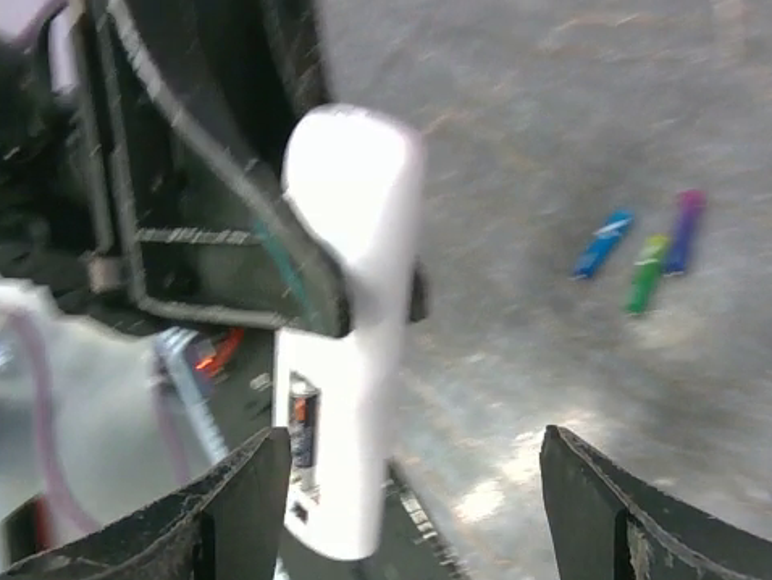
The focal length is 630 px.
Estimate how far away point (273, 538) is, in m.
0.135
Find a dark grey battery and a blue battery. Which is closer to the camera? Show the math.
Dark grey battery: pixel (304, 395), depth: about 19.6 cm
Blue battery: pixel (616, 225), depth: about 33.6 cm
Comparison: 19.6 < 33.6
Answer: dark grey battery
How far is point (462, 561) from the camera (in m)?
0.366
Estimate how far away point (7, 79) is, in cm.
22.6
